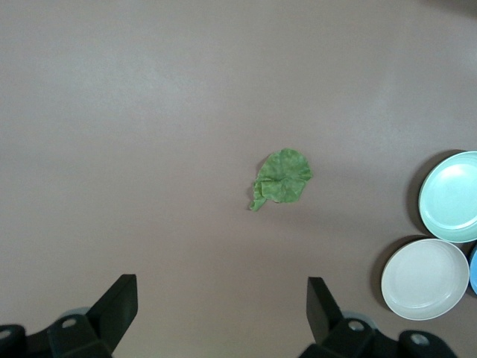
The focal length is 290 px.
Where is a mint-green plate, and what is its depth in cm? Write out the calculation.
Position in the image: (448, 197)
Edge pixels: (447, 158), (447, 240)
Apparent size = 240 − 158 = 82 px
Actual size ≈ 17.9 cm
Distance from the camera = focal length × actual size ÷ apparent size = 290 × 17.9 ÷ 82 = 63.3 cm
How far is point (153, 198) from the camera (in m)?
0.60
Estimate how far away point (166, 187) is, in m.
0.60
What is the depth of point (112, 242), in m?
0.61
